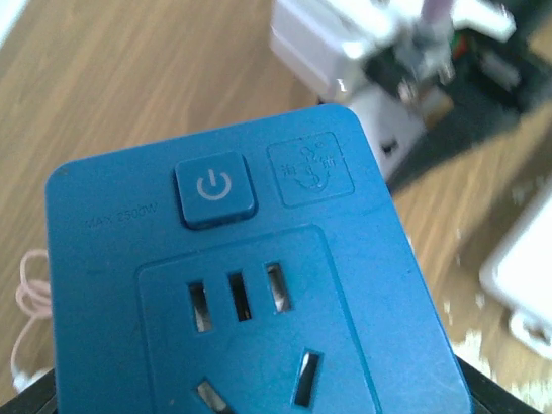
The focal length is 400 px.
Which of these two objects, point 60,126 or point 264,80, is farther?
point 60,126

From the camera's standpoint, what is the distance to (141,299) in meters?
0.061

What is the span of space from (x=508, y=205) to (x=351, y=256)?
0.210 metres

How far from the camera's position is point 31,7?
0.363 metres

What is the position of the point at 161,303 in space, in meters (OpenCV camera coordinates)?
(-0.018, 0.015, 0.061)

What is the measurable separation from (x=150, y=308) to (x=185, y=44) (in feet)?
0.974

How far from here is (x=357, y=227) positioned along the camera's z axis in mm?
67

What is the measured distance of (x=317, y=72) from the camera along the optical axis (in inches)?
5.47

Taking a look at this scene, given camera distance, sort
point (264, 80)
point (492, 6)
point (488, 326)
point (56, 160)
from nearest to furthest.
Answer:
1. point (492, 6)
2. point (488, 326)
3. point (264, 80)
4. point (56, 160)

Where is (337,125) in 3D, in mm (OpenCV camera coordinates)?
(11, -15, 74)

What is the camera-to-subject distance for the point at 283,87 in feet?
0.938

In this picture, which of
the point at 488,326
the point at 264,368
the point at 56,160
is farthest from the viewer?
the point at 56,160

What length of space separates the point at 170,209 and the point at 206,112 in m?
0.242

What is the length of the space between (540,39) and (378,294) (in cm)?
27.0

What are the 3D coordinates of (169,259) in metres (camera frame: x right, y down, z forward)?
(-0.017, 0.008, 0.063)

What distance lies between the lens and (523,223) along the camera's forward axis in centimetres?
20.7

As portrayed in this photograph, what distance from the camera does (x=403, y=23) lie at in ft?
0.408

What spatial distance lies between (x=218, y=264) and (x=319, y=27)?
0.096m

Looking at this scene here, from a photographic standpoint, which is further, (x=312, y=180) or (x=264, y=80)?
(x=264, y=80)

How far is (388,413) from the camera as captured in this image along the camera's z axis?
0.057 m

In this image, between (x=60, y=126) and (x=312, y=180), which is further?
(x=60, y=126)

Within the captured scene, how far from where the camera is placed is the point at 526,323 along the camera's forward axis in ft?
0.704
